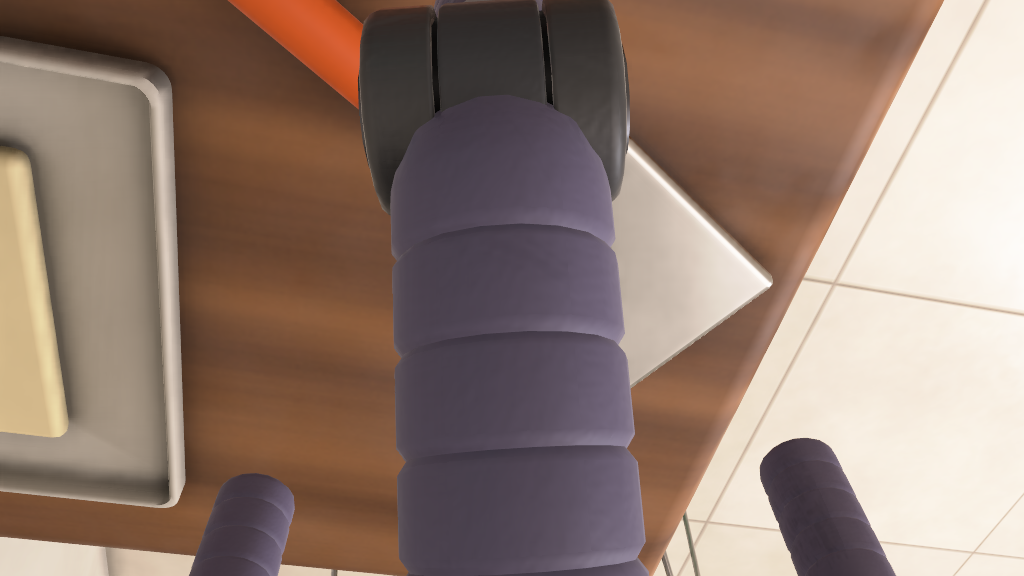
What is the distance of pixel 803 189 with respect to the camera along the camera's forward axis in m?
0.229

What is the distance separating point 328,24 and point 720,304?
0.136m

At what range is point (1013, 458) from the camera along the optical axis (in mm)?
1496

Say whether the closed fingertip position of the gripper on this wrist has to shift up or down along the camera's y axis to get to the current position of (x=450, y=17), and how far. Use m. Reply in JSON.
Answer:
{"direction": "up", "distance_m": 0.028}

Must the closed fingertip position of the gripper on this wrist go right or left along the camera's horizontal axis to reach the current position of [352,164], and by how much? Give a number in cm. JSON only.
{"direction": "left", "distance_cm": 4.5}

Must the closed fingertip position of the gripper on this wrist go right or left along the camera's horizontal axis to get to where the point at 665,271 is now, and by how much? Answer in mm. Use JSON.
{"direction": "right", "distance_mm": 44}

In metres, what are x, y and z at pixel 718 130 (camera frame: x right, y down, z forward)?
(0.056, -0.043, 0.218)

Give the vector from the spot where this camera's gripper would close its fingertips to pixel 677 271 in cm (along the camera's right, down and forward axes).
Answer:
(4.7, -1.6, 10.2)

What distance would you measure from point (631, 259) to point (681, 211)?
2.0 cm

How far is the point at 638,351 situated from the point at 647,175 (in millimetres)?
61

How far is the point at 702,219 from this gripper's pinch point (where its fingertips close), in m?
0.111

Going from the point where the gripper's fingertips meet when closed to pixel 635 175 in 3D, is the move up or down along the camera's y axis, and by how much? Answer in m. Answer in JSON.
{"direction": "up", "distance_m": 0.042}

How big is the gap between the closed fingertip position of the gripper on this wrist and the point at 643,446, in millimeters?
169

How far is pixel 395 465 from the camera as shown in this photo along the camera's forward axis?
0.951ft

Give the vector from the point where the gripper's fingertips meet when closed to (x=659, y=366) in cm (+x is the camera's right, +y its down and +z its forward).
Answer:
(4.6, 1.3, 12.3)

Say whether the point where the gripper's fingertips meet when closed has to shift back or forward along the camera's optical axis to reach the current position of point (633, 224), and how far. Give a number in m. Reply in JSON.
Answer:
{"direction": "forward", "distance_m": 0.093}

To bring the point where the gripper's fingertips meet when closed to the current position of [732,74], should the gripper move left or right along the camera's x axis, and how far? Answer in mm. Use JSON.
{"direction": "right", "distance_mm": 56}

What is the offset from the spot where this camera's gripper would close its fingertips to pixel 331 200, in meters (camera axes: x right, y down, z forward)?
(-0.052, -0.036, 0.094)

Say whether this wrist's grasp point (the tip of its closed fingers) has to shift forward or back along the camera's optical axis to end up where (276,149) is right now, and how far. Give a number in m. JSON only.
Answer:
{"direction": "forward", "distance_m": 0.085}

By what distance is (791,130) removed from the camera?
21.8cm
